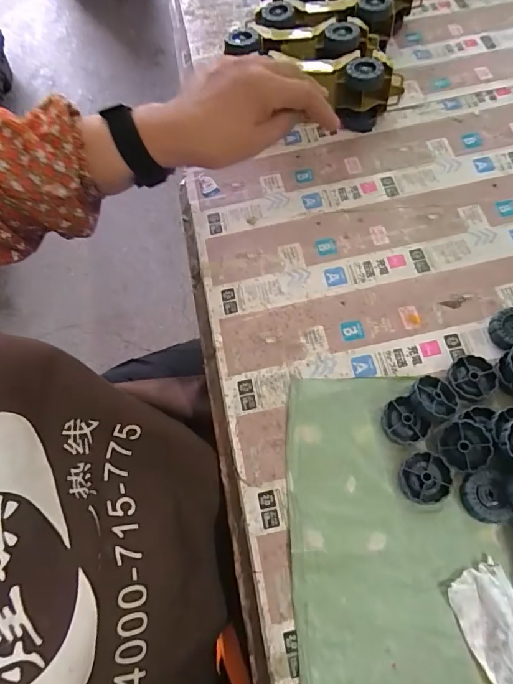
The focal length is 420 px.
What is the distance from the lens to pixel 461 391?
341mm

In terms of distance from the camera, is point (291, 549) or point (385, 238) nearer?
point (291, 549)

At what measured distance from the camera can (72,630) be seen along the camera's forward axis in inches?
8.75

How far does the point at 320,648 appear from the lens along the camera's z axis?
290 mm

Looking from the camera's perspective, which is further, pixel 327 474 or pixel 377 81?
pixel 377 81

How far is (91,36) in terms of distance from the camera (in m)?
1.986

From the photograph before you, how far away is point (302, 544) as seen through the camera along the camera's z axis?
31.4cm

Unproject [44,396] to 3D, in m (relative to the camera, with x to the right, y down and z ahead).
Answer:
(-0.124, 0.032, 0.261)

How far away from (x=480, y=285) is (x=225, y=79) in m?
0.291

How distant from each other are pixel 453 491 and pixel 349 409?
3.98 inches

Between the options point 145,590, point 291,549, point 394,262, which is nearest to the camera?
point 145,590

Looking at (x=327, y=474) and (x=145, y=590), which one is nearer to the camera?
(x=145, y=590)

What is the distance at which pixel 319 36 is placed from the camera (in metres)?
0.482

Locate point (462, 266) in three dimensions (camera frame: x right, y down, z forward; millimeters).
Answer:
(204, -75, 402)

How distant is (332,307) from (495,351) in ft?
0.493

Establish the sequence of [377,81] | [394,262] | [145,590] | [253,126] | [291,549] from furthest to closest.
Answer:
[377,81], [394,262], [253,126], [291,549], [145,590]

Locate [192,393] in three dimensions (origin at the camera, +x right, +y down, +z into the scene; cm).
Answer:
(-6.6, 5.4, 45.8)

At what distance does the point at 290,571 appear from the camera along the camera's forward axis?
0.314 meters

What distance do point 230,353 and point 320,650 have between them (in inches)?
9.27

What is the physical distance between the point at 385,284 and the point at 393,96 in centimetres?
23.5

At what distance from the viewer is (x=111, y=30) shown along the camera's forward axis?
6.654 ft

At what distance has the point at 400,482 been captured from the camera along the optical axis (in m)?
0.322

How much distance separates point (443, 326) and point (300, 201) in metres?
0.199
